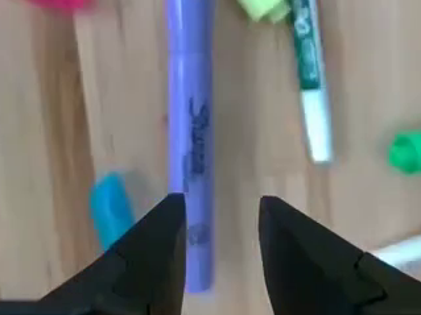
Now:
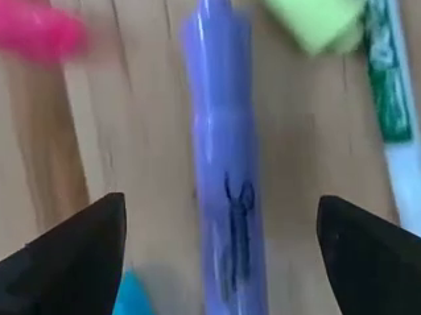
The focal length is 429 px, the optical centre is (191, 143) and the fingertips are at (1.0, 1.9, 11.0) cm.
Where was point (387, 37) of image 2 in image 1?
[306, 15]
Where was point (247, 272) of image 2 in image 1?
[202, 169]
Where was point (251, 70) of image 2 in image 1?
[212, 30]
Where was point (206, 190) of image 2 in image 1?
[175, 110]
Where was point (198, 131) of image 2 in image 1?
[172, 69]
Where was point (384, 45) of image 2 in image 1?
[304, 21]
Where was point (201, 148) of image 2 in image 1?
[174, 81]
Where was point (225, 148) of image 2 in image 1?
[191, 82]
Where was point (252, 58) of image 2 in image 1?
[214, 22]
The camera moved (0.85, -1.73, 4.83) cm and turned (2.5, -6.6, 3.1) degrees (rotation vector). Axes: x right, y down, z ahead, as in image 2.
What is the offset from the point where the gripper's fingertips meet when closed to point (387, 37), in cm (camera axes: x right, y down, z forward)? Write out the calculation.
In image 1: (306, 15)
Lens distortion: small
Corrected for the turn = (306, 15) rotated by (-2.5, 6.6, -3.1) degrees = (352, 23)
Shift in x = 352 - 387 = -35 px
Pixels from centre = 352 - 191 = 161 px
Depth = (focal length · move right - pixels from centre · move ahead) / shift = (429 · 0.85 - 161 · 4.83) / (-35) = (364.65 - 777.63) / (-35) = -412.98 / (-35) = 11.8 cm
Right of the camera = (x - centre x) · depth / focal length = (387 - 191) · 11.8 / 429 = 5.4 cm
Down from the camera = (y - centre y) · depth / focal length = (37 - 143) · 11.8 / 429 = -2.9 cm
Offset = (right, down, depth) - fingertips = (5.4, -2.9, 11.8) - (1.0, 1.9, 11.0) = (4.4, -4.8, 0.8) cm
Is that point where the fingertips would close? no
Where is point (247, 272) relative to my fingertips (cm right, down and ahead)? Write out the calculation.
In image 1: (202, 169)
Lens distortion: small
Corrected for the turn = (202, 169) rotated by (-2.5, 6.6, -3.1) degrees = (254, 186)
Shift in y = 186 - 272 = -86 px
Pixels from centre = 186 - 143 = 43 px
Depth = (focal length · move down - pixels from centre · move ahead) / shift = (429 · (-1.73) - 43 · 4.83) / (-86) = (-742.17 - 207.69) / (-86) = -949.86 / (-86) = 11.0 cm
Right of the camera = (x - centre x) · depth / focal length = (247 - 191) · 11.0 / 429 = 1.4 cm
Down from the camera = (y - centre y) · depth / focal length = (272 - 143) · 11.0 / 429 = 3.3 cm
Offset = (right, down, depth) - fingertips = (1.4, 3.3, 11.0) - (1.0, 1.9, 11.0) = (0.4, 1.4, 0.0) cm
Is that point where the fingertips would close? maybe
